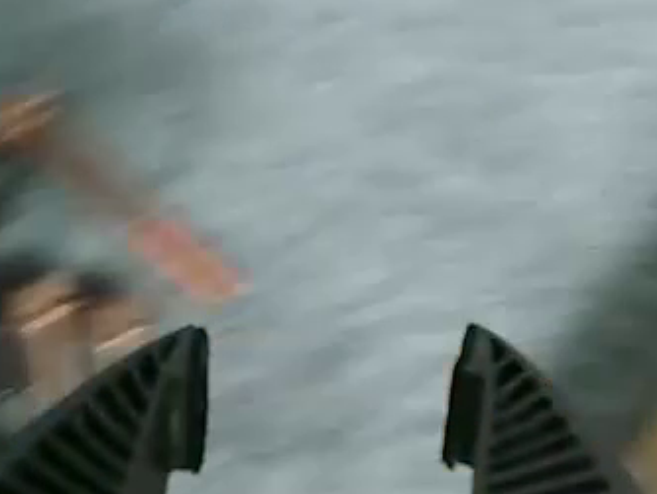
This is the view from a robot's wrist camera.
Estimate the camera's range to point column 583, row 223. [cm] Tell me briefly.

Looks like 23.1 centimeters.

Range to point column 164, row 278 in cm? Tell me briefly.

22.3 centimeters or so.

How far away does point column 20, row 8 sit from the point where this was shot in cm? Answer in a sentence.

I'd say 22.7 centimeters.

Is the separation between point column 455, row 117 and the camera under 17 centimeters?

no

